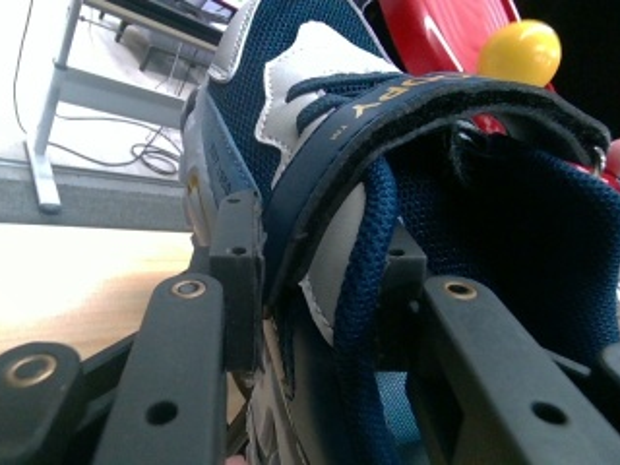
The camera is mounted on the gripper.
**Length of the straight line joining the point at (x=80, y=113) and the point at (x=403, y=301) (inches)? Answer in JSON.**
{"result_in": 88.8}

**Distance between the point at (x=281, y=148) and the point at (x=469, y=225) please
Report lengths in inches. Answer in JSON.**
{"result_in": 2.4}

**What's the depth to the point at (x=80, y=113) (inches)? Answer in JSON.**
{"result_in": 76.4}

**From the camera, how far is the point at (x=469, y=225) (inches)? Answer in JSON.**
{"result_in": 5.0}

